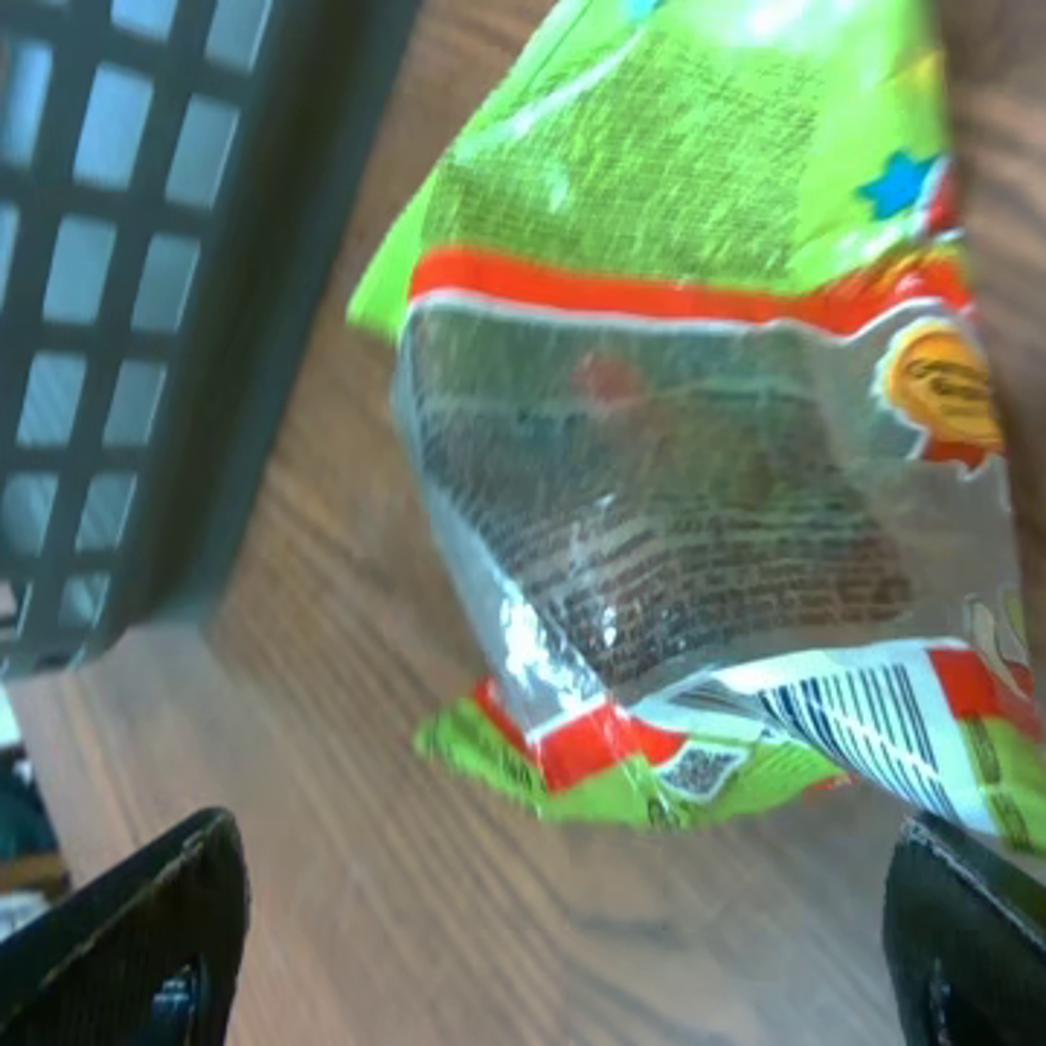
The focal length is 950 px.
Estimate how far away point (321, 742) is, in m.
0.292
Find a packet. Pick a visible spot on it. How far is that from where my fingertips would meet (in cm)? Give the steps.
Where the fingertips would meet: at (558, 865), depth: about 9.5 cm
Packet: at (663, 289), depth: about 14.8 cm
Ahead = object depth - fingertip depth = 14.8 - 9.5 = 5.3 cm
Right of the fingertips: about 1.6 cm
Down from the fingertips: about -7.1 cm
Total distance = sqrt(ahead^2 + right^2 + down^2) = sqrt(5.3^2 + 1.6^2 + (-7.1)^2) = 9.0 cm
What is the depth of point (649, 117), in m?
0.152
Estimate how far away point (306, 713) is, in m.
0.298
